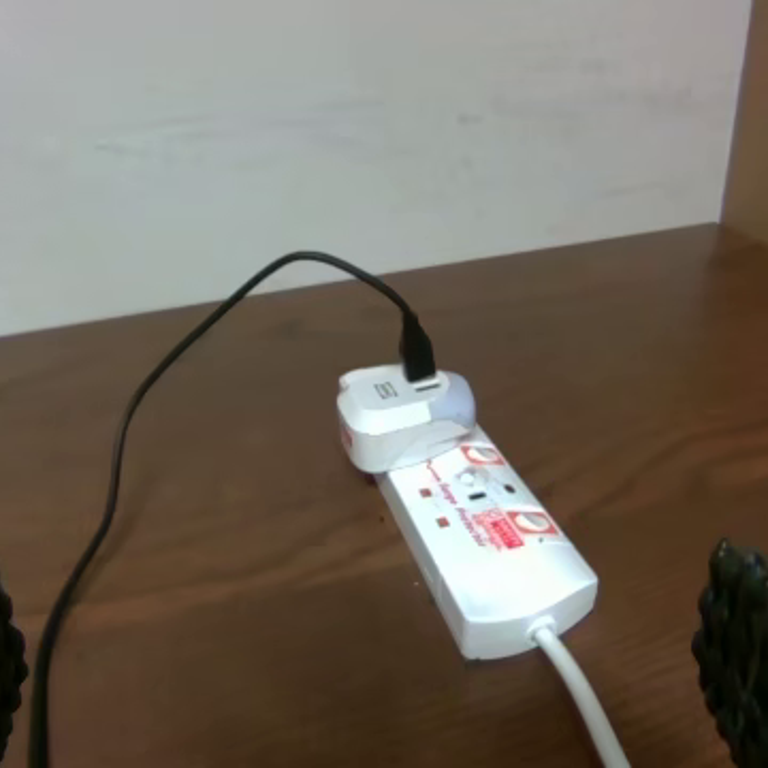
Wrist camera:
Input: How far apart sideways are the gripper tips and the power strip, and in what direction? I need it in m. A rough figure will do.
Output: right by 0.07 metres
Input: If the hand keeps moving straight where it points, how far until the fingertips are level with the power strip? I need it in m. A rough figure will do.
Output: about 0.16 metres
